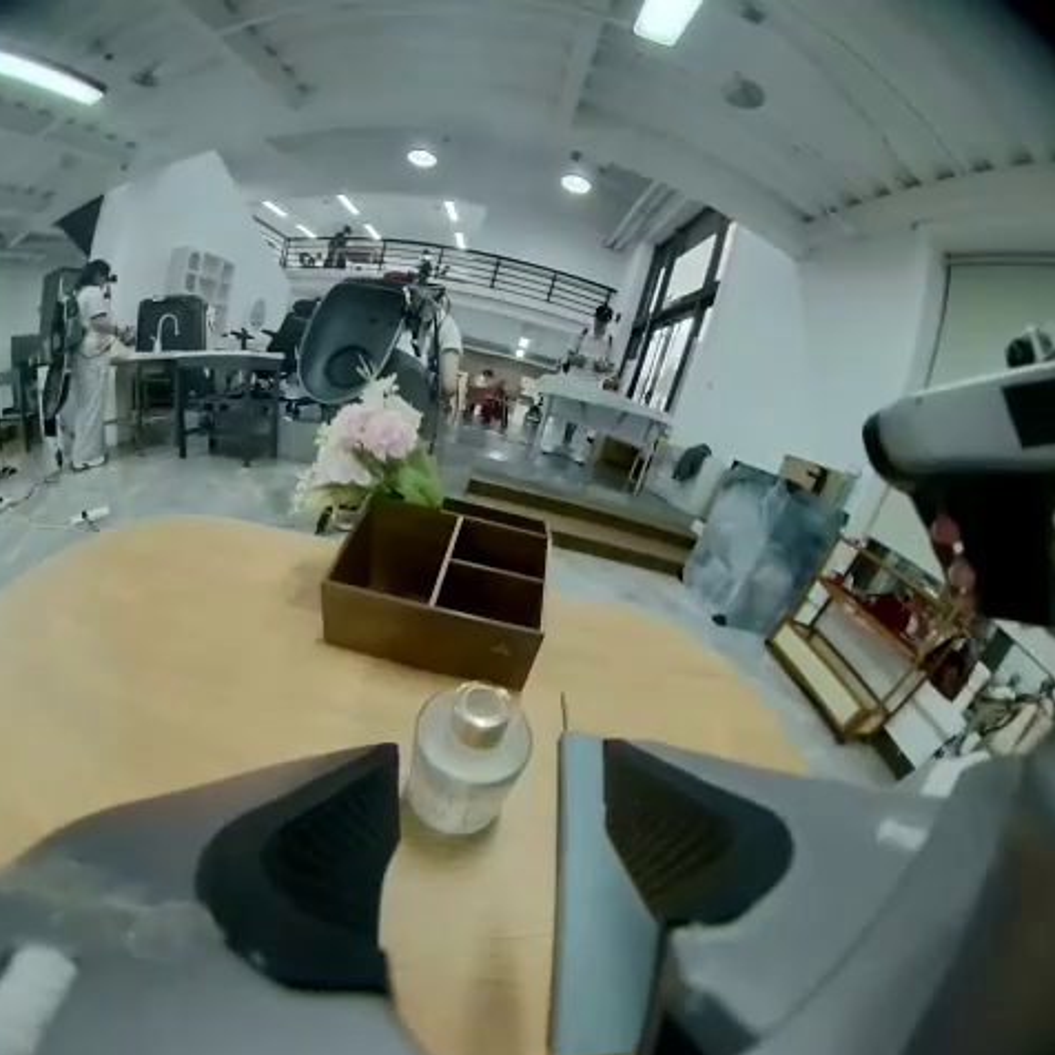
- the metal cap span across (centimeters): 3.1
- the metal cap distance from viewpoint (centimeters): 15.7
